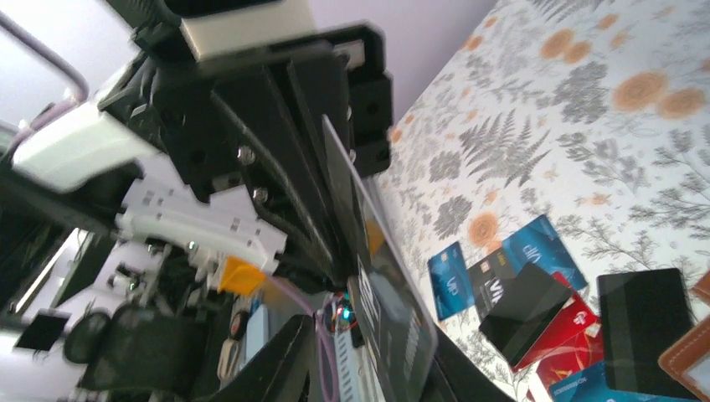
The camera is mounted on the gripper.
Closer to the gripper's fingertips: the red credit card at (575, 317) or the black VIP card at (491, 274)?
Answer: The red credit card.
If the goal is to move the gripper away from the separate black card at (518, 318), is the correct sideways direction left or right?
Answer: Left.
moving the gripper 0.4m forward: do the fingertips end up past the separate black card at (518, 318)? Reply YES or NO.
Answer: YES.
